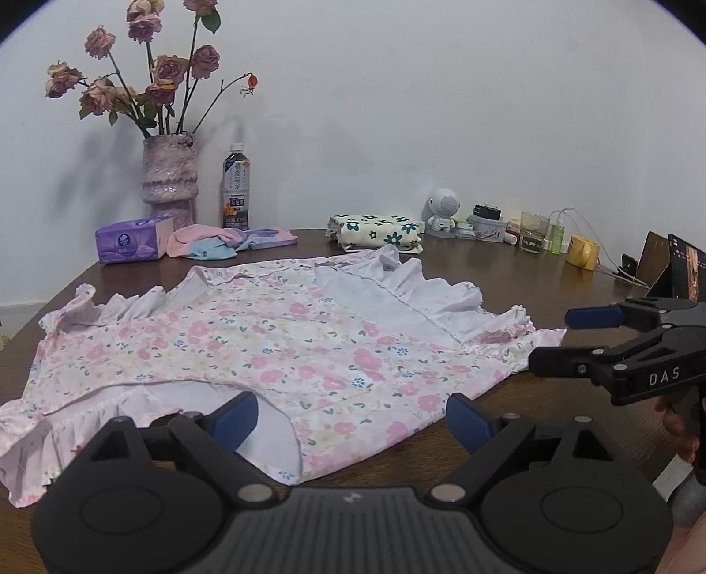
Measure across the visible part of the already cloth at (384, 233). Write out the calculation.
Real size: about 18.6 cm
Endpoints: (326, 232), (417, 234)
Size in the image = sqrt((417 - 326)^2 + (234 - 232)^2) = 91 px
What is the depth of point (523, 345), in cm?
29.5
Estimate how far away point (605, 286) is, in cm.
60.6
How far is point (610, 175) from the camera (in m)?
0.926
